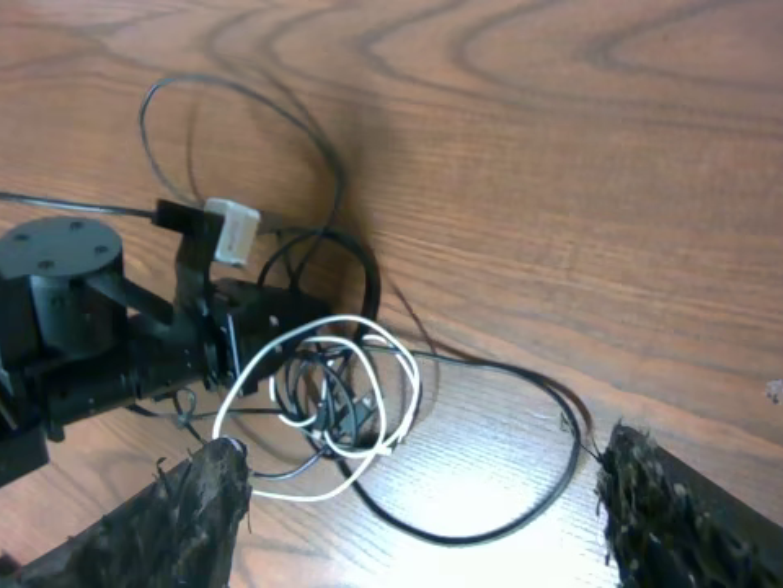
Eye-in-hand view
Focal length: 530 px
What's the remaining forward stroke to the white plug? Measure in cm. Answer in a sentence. That'd be 27 centimetres.
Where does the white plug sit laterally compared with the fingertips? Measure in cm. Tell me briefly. Should be 11 centimetres left.
